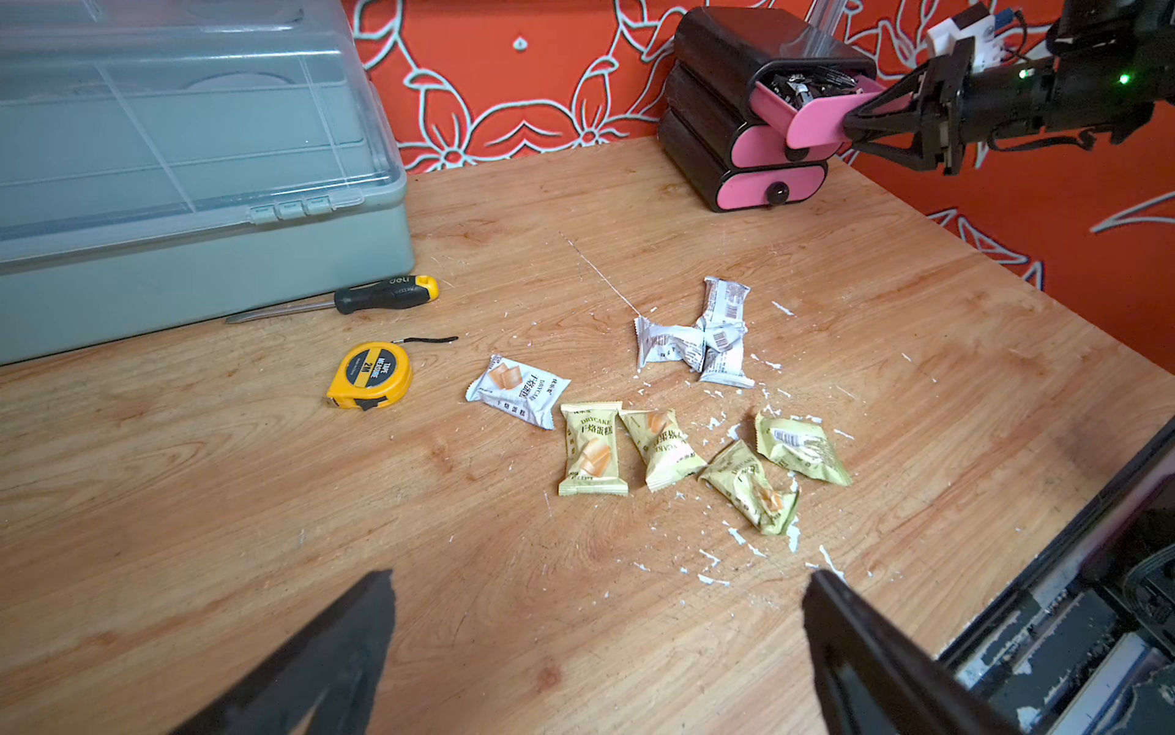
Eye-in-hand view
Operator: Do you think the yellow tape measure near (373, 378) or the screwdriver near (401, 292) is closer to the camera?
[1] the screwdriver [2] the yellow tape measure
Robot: 2
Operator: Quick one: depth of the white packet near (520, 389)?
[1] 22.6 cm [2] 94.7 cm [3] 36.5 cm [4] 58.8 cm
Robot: 3
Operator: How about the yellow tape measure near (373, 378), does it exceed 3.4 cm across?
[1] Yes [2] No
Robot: 1
